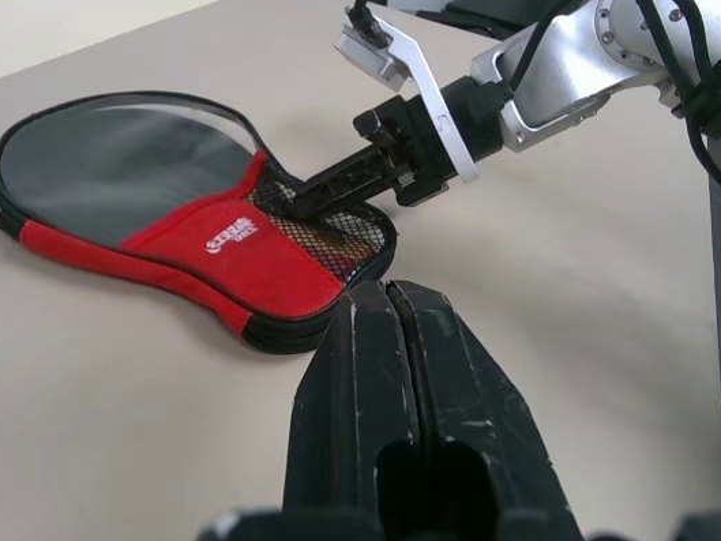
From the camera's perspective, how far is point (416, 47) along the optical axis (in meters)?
0.279

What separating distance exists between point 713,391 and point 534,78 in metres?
0.212

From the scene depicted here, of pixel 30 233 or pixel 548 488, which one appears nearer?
pixel 548 488

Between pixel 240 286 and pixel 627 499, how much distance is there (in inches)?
8.53

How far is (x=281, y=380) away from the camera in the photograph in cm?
26.6

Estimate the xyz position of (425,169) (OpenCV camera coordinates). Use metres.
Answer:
(0.037, -0.058, 0.306)

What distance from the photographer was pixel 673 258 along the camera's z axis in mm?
407

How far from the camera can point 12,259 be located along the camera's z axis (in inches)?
11.55

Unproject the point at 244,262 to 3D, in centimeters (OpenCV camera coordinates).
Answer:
(-6.6, -0.5, 30.1)

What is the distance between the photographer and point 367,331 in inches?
2.91

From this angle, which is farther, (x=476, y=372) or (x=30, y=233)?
(x=30, y=233)

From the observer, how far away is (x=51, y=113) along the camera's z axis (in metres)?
0.372

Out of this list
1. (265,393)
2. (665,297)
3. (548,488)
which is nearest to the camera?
(548,488)

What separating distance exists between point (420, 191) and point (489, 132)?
0.171ft

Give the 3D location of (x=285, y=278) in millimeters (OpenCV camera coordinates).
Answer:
(-42, 4, 297)

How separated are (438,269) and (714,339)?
0.186m

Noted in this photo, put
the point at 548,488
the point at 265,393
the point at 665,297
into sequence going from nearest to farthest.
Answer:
the point at 548,488
the point at 265,393
the point at 665,297

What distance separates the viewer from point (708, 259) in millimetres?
414

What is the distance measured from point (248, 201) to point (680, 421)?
0.283 m

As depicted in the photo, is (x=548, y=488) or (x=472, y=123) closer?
(x=548, y=488)

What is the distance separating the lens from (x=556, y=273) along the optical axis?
36.7 centimetres

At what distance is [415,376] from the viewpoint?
6.8cm

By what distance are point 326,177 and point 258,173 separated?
0.201 ft
